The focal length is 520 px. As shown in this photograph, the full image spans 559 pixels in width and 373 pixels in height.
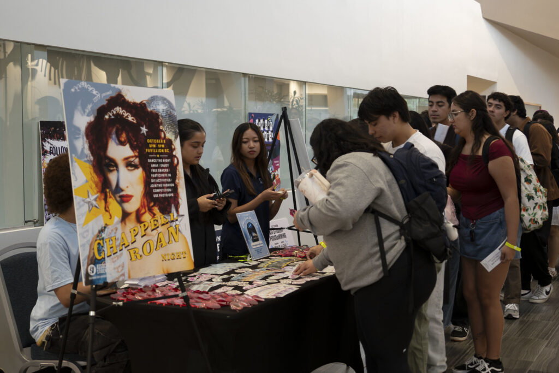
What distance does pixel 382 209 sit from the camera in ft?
6.80

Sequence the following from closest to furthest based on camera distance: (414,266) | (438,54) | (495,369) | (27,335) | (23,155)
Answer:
1. (414,266)
2. (27,335)
3. (495,369)
4. (23,155)
5. (438,54)

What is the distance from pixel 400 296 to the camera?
2100 mm

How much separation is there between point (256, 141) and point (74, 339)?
1.65 meters

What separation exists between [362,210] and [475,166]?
1.30 m

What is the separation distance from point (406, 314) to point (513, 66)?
13321 mm

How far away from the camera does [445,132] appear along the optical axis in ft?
13.6

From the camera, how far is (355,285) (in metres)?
2.10

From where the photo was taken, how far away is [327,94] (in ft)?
24.6

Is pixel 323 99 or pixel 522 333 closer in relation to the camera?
pixel 522 333

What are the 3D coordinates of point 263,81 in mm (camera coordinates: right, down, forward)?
(-198, -1295, 6375)

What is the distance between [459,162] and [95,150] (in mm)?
2089

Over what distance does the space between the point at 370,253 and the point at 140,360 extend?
3.61ft

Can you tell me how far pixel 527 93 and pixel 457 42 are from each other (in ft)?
14.5

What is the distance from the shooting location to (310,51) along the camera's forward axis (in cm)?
695

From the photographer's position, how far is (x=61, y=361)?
2092mm

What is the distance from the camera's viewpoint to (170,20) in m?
5.01

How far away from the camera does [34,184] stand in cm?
409

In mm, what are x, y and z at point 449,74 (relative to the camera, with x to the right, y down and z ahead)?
(3554, -2347, 10875)

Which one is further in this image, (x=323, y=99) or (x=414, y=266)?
(x=323, y=99)

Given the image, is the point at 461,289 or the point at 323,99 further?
the point at 323,99

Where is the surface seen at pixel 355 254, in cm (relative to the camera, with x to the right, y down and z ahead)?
(31, 27, 208)

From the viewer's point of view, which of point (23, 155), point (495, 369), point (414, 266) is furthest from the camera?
point (23, 155)
